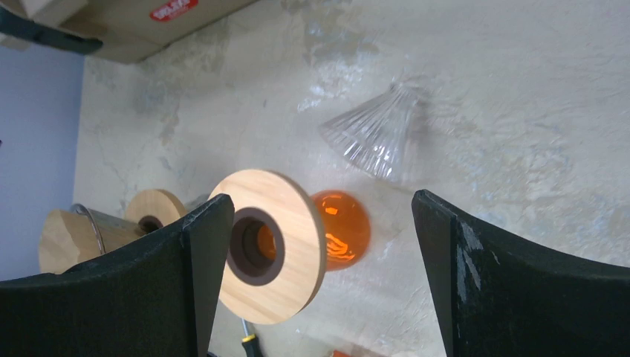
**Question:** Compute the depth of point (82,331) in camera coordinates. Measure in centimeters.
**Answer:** about 5.9 cm

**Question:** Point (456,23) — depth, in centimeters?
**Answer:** about 31.0 cm

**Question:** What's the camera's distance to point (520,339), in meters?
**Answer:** about 0.069 m

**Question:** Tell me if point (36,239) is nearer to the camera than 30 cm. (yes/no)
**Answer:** no

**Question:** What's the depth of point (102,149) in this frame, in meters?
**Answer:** about 0.616 m

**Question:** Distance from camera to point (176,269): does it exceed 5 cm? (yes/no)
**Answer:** yes

